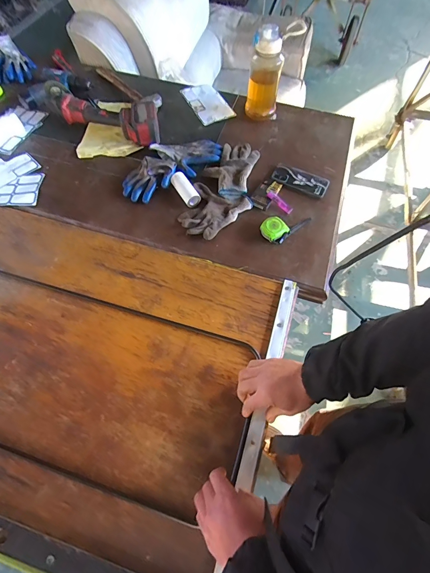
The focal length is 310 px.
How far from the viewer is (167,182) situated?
86.6cm

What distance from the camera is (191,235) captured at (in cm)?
79.5

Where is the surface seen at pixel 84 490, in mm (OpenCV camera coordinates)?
(-234, 366, 562)

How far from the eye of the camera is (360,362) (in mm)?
450

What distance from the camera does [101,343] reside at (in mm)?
686

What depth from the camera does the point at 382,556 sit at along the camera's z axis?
0.217 metres

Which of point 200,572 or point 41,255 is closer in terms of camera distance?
point 200,572

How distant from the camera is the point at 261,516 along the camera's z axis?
454 mm

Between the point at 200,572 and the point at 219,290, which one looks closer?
the point at 200,572

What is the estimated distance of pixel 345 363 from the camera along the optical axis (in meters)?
0.467

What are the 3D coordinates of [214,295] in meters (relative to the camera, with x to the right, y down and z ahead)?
(0.000, 0.022, 0.730)

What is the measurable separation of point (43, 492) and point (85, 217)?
624mm

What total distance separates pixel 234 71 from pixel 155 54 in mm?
683

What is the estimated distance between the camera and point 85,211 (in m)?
0.851

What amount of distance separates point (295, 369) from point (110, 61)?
1.296 meters

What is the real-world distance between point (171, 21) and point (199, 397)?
1.567 m

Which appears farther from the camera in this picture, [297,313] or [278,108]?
[297,313]

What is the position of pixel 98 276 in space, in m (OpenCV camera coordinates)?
(-0.282, -0.025, 0.758)

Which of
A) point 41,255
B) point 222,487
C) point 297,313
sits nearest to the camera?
point 222,487

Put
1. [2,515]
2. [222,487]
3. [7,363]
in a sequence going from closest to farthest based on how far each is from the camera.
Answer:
[222,487] < [2,515] < [7,363]

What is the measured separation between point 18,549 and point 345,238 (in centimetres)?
170.5

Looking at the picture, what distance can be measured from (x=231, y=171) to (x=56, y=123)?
24.50 inches

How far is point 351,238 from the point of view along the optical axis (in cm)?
169.1
